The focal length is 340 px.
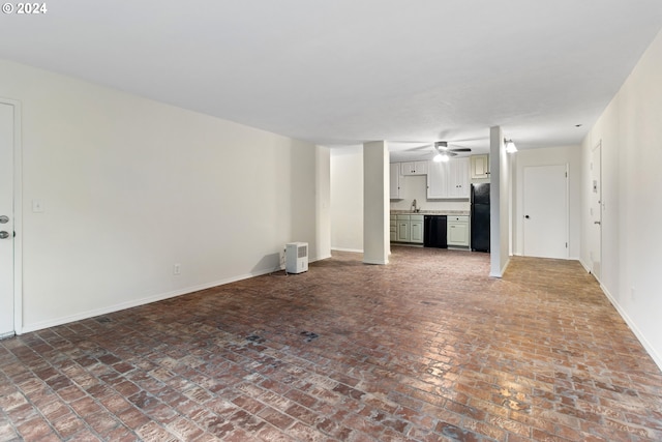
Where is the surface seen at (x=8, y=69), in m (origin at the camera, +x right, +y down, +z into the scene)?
(-2.85, -1.33, 2.98)

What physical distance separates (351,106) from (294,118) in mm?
991

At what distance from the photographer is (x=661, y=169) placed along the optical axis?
7.88 ft

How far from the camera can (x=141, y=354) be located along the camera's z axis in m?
2.64

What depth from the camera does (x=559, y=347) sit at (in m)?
2.75

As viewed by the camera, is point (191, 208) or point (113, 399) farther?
point (191, 208)

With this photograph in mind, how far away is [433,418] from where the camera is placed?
6.00ft

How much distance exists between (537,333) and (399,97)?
2.78 m

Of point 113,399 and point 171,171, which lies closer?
point 113,399

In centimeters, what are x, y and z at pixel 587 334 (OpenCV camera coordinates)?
(229, 102, 302)

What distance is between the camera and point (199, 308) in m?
3.82

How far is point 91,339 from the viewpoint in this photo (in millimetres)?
2945

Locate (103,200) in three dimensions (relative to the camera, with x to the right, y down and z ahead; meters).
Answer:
(-2.42, -0.22, 3.61)

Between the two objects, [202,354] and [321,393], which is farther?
[202,354]

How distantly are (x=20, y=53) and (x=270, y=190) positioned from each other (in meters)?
3.51

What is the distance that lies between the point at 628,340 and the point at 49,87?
571 cm

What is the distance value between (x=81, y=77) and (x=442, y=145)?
5614 mm

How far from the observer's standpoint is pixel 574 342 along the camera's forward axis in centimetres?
285

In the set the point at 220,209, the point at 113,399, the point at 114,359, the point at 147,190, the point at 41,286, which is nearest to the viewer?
the point at 113,399

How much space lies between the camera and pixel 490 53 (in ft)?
9.05

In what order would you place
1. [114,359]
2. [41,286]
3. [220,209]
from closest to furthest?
[114,359] < [41,286] < [220,209]

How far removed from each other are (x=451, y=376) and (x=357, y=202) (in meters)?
6.28

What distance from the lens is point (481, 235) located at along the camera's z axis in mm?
8281
